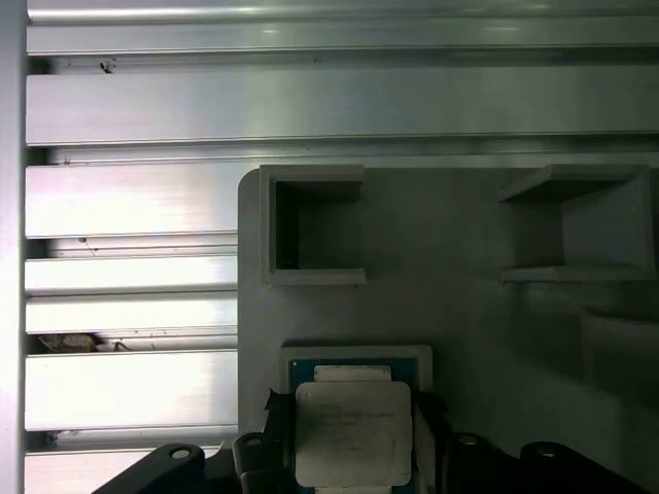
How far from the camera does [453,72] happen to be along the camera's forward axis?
0.177 m

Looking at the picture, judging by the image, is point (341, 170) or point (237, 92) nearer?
point (341, 170)

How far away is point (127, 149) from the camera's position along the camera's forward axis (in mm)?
174

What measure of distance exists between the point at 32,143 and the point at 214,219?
0.085 meters

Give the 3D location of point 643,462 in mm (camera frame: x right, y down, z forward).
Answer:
(129, 86, 165)

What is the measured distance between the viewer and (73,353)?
6.60 inches

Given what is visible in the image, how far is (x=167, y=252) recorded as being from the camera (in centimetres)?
17.2

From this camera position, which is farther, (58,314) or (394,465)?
(58,314)

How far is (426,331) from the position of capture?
165 millimetres

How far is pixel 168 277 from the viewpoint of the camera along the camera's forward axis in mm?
171

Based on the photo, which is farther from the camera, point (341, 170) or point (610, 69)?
point (610, 69)

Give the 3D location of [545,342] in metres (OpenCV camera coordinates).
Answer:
(0.089, 0.037, 0.166)

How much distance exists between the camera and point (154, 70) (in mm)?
176

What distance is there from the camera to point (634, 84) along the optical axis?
0.179 metres

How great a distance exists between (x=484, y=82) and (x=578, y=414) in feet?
0.477

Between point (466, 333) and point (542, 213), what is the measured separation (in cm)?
5.9

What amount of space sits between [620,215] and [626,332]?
1.71 inches

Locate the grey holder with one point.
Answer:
(463, 309)
